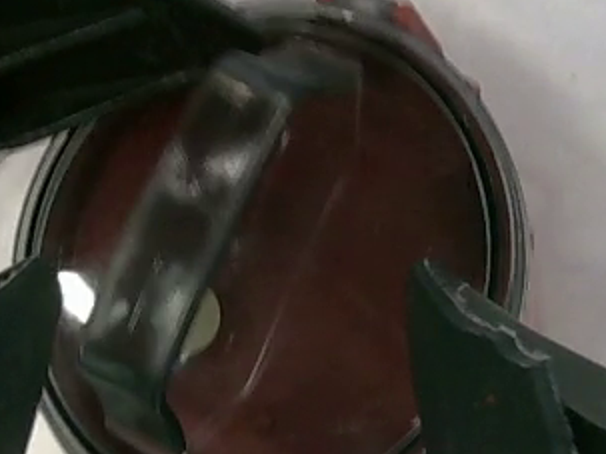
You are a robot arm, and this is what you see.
point-to-point distance point <315, 85>–the grey top lid near <361, 239>:
44 mm
point <65, 57> depth (from camera):
190 mm
Distance (point <65, 57>, point <39, 185>):
59 mm
depth of point <315, 85>:
186 mm
point <65, 383> vs point <563, 221> nearer camera:
point <65, 383>
camera range to the grey top lid near <361, 239>:
207 mm
nearer item, point <39, 185> vs point <195, 71>:
point <195, 71>
direct distance point <343, 435>–point <563, 221>:
172 mm
